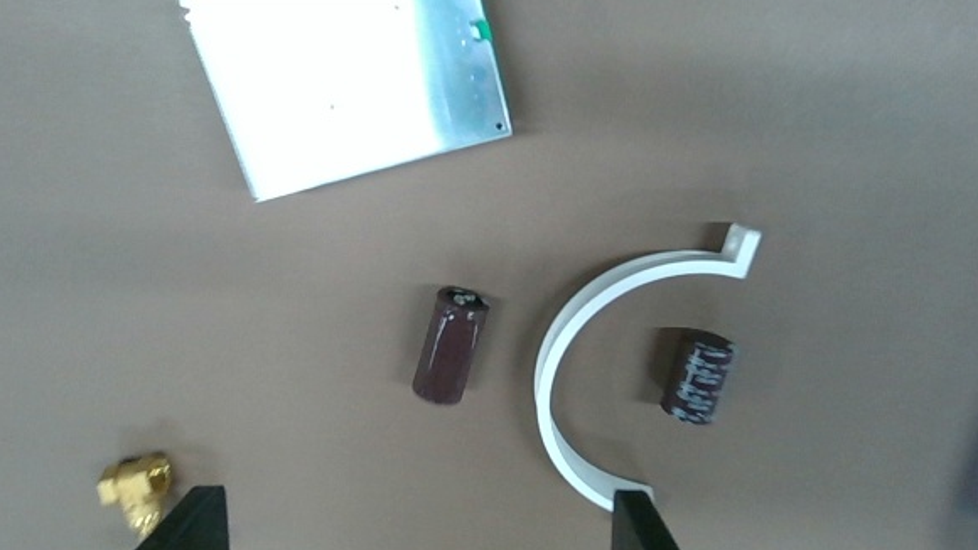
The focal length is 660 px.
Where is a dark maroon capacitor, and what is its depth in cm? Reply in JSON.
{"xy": [461, 311], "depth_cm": 35.2}
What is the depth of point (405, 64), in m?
0.298
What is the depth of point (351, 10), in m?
0.291
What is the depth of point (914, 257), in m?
0.355
